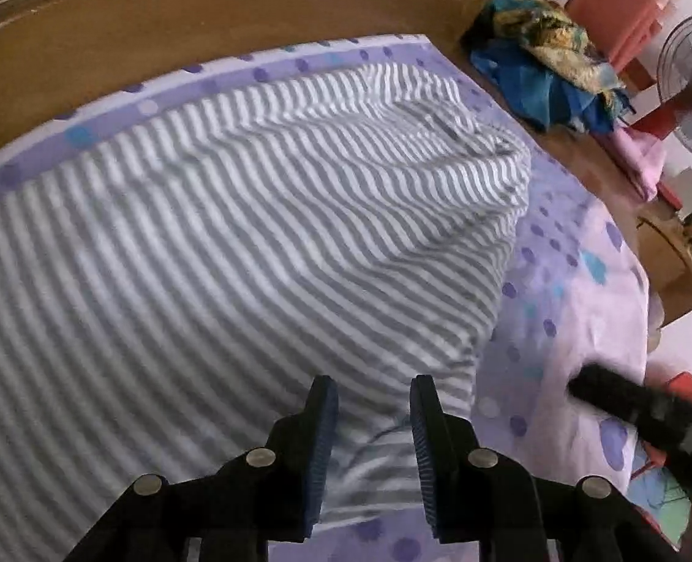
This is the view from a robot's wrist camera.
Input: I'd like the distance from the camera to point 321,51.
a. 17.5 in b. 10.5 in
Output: b.
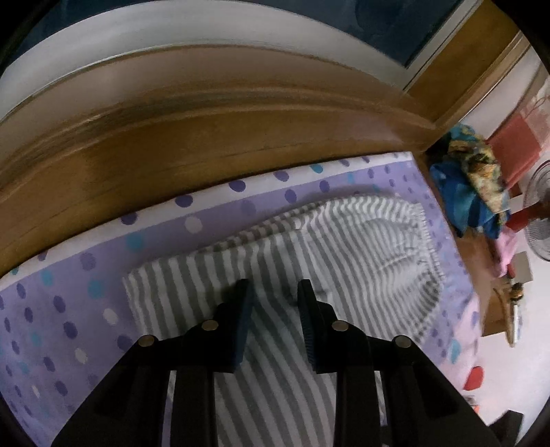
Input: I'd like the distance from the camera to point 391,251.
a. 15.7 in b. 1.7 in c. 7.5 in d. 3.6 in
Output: c.
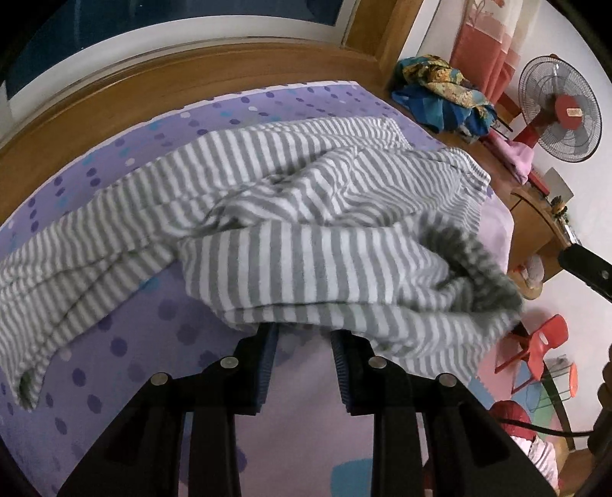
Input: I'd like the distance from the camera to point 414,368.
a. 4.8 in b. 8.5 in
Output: a.
